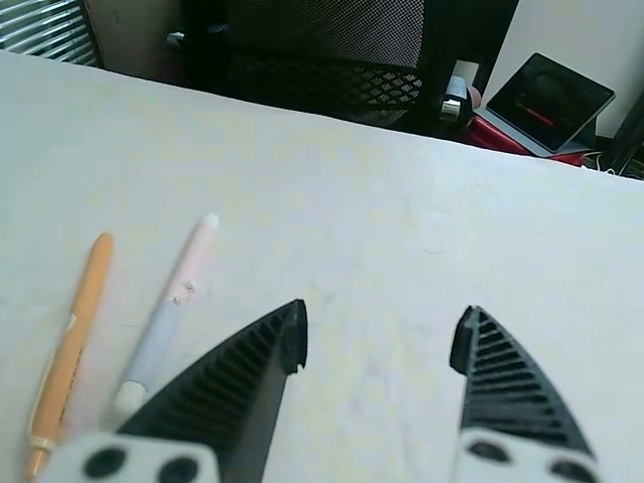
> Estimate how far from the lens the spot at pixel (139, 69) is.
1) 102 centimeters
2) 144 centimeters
1
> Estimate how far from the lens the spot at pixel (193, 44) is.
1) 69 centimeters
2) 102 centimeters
1
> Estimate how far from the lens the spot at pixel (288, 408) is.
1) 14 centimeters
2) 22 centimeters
2
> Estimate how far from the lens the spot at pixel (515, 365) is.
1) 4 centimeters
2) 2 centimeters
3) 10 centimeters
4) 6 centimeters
3
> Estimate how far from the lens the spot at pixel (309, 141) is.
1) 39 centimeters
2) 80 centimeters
1
